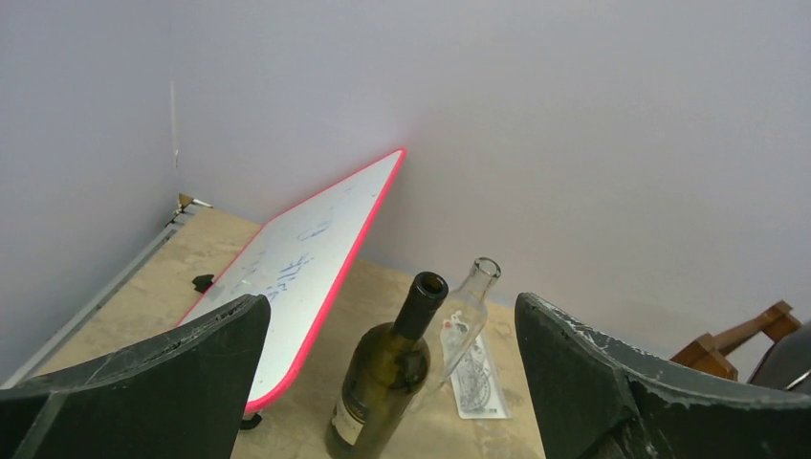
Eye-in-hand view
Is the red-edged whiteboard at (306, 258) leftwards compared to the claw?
Yes
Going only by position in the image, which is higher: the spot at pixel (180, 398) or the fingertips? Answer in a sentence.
The fingertips are higher in the image.
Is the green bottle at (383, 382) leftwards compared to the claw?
Yes
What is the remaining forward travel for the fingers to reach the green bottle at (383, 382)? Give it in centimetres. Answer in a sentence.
To be level with the green bottle at (383, 382), the gripper must still advance 6.8 centimetres.
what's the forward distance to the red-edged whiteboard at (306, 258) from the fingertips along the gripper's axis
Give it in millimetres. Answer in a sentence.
The forward offset of the red-edged whiteboard at (306, 258) from the gripper's fingertips along the gripper's axis is 190 millimetres.
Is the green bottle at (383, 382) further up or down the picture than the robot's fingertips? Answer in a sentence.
The green bottle at (383, 382) is further down in the picture.
